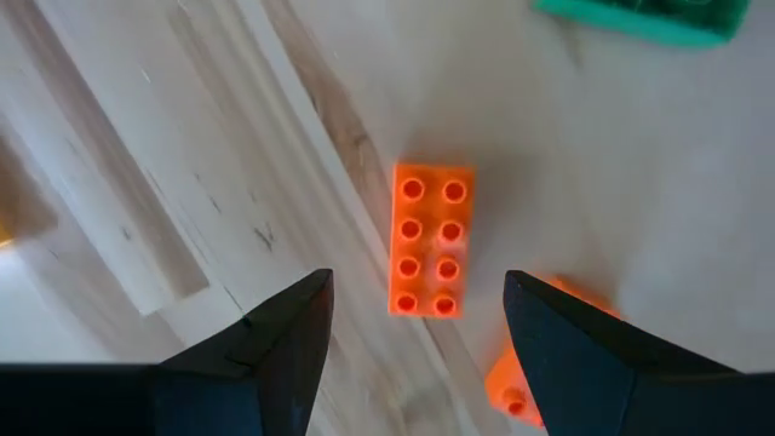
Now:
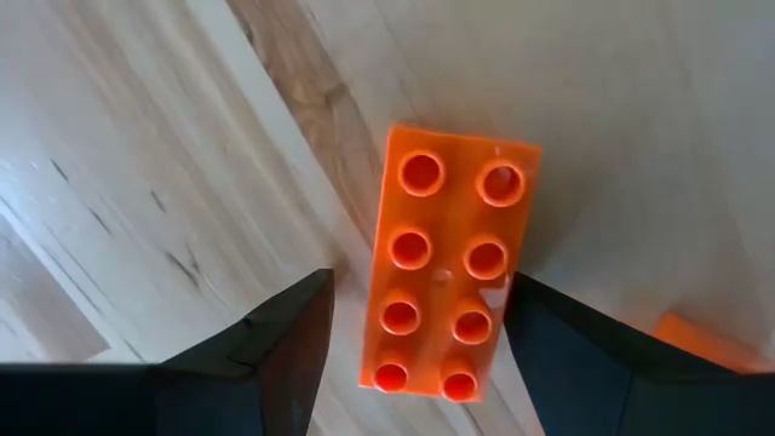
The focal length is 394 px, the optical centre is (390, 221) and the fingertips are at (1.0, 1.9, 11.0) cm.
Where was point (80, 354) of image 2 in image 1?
[191, 288]
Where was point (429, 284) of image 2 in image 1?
[422, 248]
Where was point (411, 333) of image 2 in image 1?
[415, 277]
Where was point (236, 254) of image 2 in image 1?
[296, 231]
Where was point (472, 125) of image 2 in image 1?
[437, 159]
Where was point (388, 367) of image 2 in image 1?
[404, 298]
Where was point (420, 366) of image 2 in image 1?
[422, 296]
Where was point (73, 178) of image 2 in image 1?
[204, 179]
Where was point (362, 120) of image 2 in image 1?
[376, 153]
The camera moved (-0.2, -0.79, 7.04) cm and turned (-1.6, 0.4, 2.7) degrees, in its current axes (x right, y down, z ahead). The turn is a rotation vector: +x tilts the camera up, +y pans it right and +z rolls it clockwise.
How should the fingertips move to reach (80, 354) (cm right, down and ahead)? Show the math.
Match in image 1: (191, 288)
Lens distortion: small
Without the rotation = (191, 288) rotated by (1.6, -0.4, -2.7) degrees = (192, 286)
Shift in x = 192 - 80 = 112 px
Pixels from centre = 192 - 390 = -198 px
Depth = (focal length · move right - pixels from centre · move ahead) / shift = (394 · (-0.2) - (-198) · 7.04) / 112 = (-78.8 - (-1393.92)) / 112 = 1315.12 / 112 = 11.7 cm
Right of the camera = (x - centre x) · depth / focal length = (80 - 390) · 11.7 / 394 = -9.2 cm
Down from the camera = (y - centre y) · depth / focal length = (354 - 221) · 11.7 / 394 = 3.9 cm
Offset = (right, down, depth) - fingertips = (-9.2, 3.9, 11.7) - (1.0, 1.9, 11.0) = (-10.2, 2.0, 0.7) cm
Is that point where the fingertips would close? no
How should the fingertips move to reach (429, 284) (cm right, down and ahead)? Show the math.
Match in image 1: (422, 248)
Lens distortion: small
Without the rotation = (422, 248) rotated by (1.6, -0.4, -2.7) degrees = (420, 235)
Shift in y = 235 - 284 = -49 px
Pixels from centre = 235 - 221 = 14 px
Depth = (focal length · move down - pixels from centre · move ahead) / shift = (394 · (-0.79) - 14 · 7.04) / (-49) = (-311.26 - 98.56) / (-49) = -409.82 / (-49) = 8.4 cm
Right of the camera = (x - centre x) · depth / focal length = (429 - 390) · 8.4 / 394 = 0.8 cm
Down from the camera = (y - centre y) · depth / focal length = (284 - 221) · 8.4 / 394 = 1.3 cm
Offset = (right, down, depth) - fingertips = (0.8, 1.3, 8.4) - (1.0, 1.9, 11.0) = (-0.2, -0.6, -2.6) cm
Is that point where the fingertips would close? maybe
